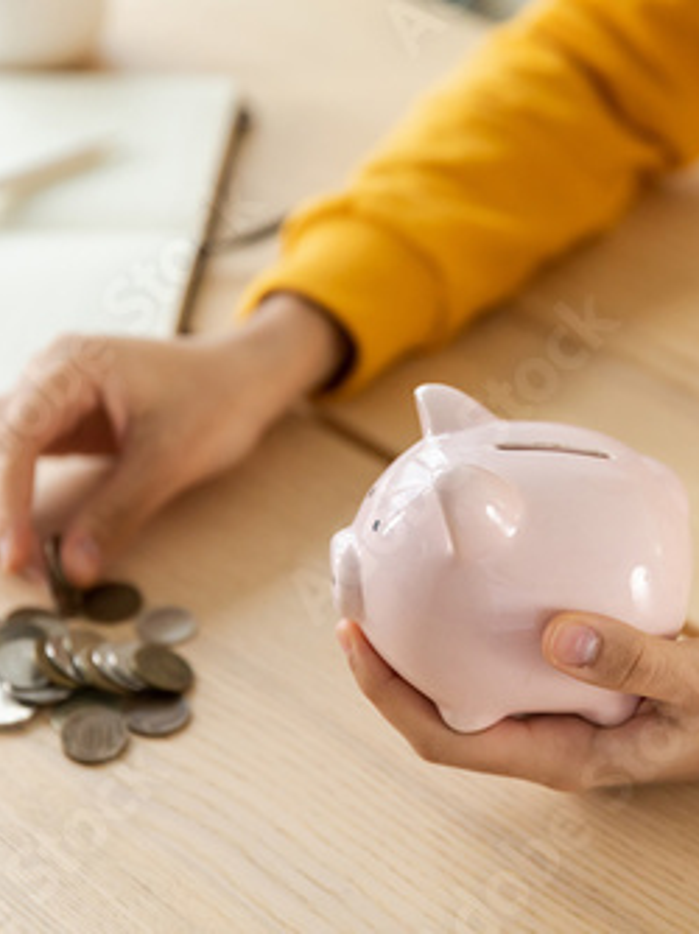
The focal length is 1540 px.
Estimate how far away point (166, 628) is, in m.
0.812
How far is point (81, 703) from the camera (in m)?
0.769
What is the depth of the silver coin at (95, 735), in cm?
74.5
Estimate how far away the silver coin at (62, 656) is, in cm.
76.6
